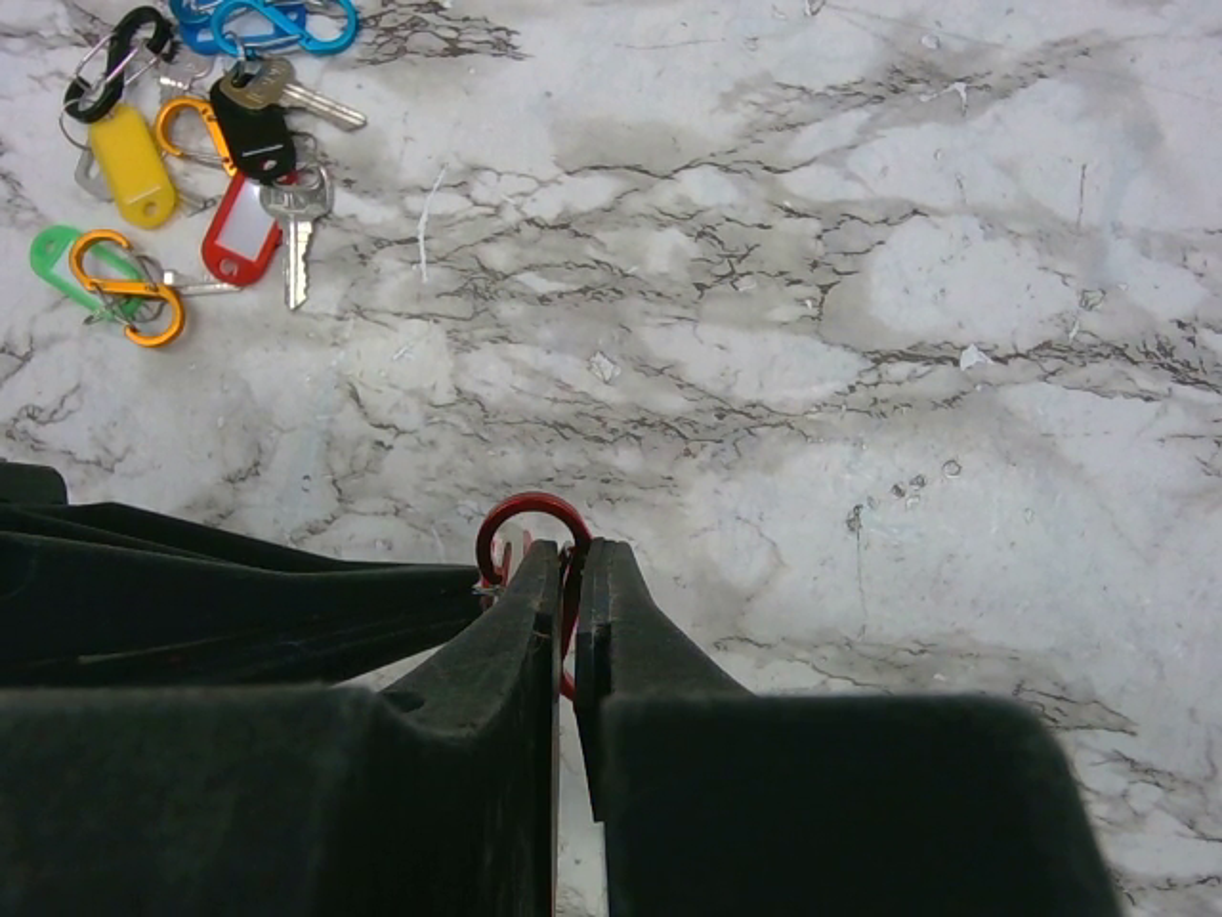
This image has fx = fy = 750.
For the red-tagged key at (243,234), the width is 1 in.
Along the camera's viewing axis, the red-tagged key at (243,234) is 11 in out.
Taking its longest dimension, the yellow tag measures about 2 in.
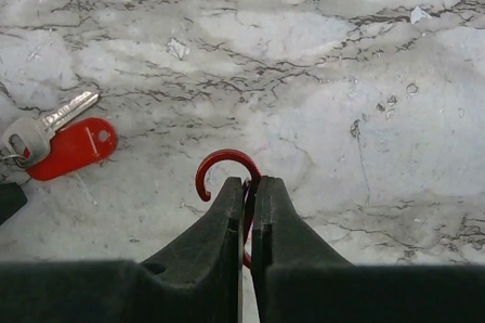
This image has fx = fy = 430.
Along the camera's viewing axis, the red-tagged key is 8 in out.
